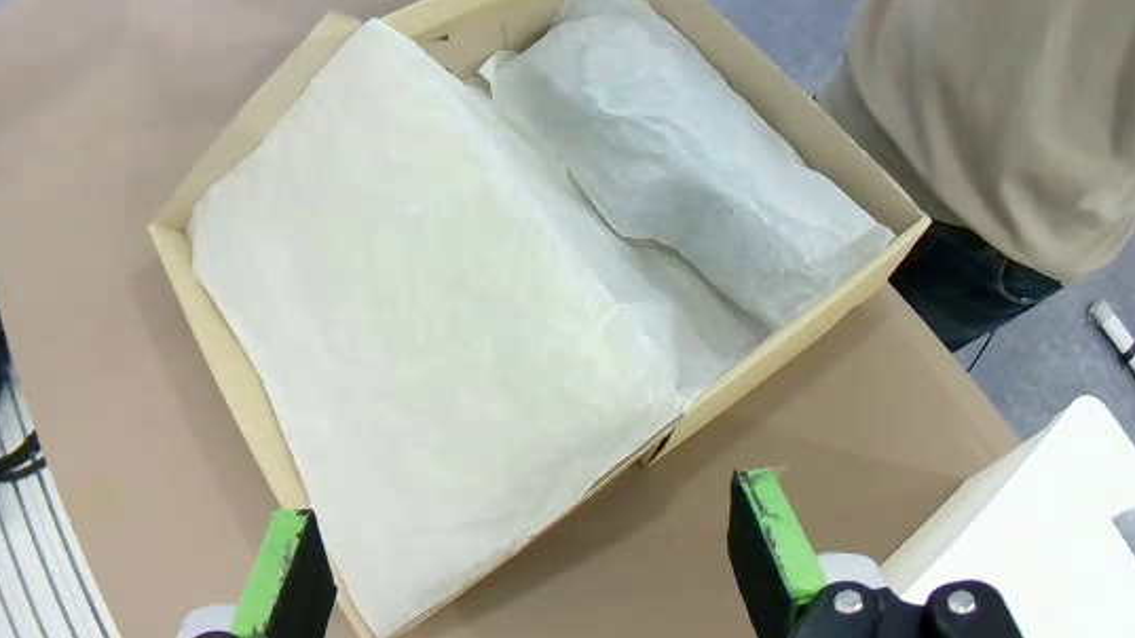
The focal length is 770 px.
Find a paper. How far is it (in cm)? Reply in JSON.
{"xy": [687, 172], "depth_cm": 46.3}
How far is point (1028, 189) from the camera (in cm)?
44.3
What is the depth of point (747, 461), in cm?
45.0
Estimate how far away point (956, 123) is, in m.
0.468
